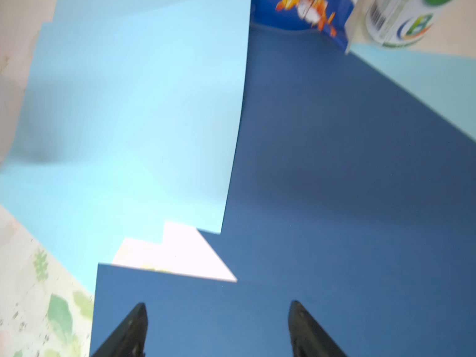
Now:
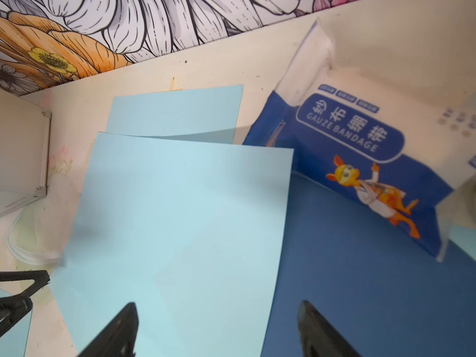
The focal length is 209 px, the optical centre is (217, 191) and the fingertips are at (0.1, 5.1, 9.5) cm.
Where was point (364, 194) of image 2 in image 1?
[302, 7]
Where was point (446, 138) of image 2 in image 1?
out of view
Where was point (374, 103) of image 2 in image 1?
out of view
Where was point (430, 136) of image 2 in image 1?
out of view
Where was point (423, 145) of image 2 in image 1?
out of view
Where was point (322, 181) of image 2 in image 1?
[272, 16]
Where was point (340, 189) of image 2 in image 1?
[284, 19]
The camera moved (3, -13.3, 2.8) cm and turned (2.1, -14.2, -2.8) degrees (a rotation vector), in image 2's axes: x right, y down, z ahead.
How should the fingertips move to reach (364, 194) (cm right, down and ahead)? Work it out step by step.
Match in image 1: (302, 7)
Lens distortion: small, but non-square pixels can throw off triangulation
Estimated depth ≈ 12.6 cm
Right of the camera = (x − centre x) × depth / focal length = (364 − 217) × 12.6 / 209 = 8.9 cm
Down from the camera = (y − centre y) × depth / focal length = (194 − 191) × 12.6 / 209 = 0.2 cm
Offset = (right, down, depth) − fingertips = (8.9, 0.2, 12.6) − (0.1, 5.1, 9.5) = (8.8, -4.9, 3.1) cm
If I closed now, would that point be between the fingertips? no
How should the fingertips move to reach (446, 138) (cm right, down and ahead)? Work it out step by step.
Match in image 1: out of view, so can't triangulate
Estimated depth ≈ 11.4 cm
Right of the camera ≈ 12.5 cm
Down from the camera ≈ -2.7 cm
Offset = (right, down, depth) − fingertips = (12.5, -2.7, 11.4) − (0.1, 5.1, 9.5) = (12.4, -7.8, 1.9) cm
If I closed now, would that point be between the fingertips? no
